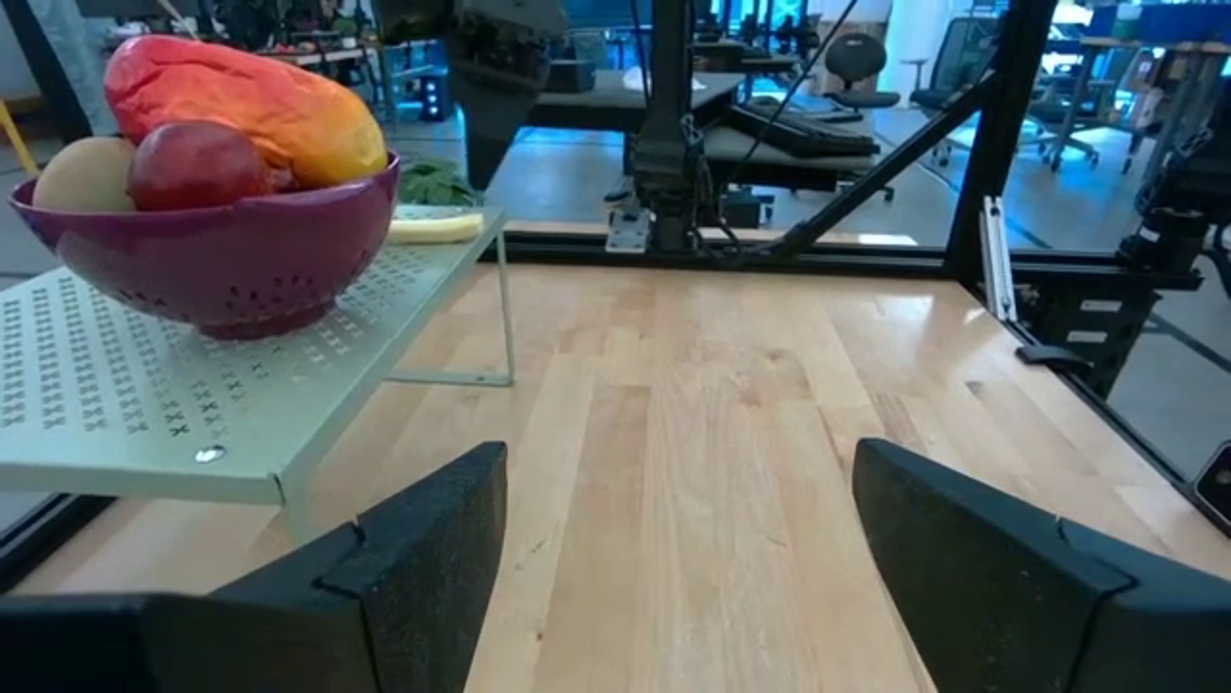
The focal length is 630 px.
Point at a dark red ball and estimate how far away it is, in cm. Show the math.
Pixel: (195, 162)
Edges: (196, 122), (202, 207)
Apparent size = √((202 - 196)² + (207 - 122)²) = 85 px
Actual size ≈ 3.1 cm
Distance = focal length · actual size / apparent size = 630 · 3.1 / 85 = 23.0 cm
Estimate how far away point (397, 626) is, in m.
0.066
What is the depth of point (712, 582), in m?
0.354
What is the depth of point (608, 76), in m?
1.362
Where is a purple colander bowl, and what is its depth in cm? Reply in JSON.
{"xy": [233, 272], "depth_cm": 23.3}
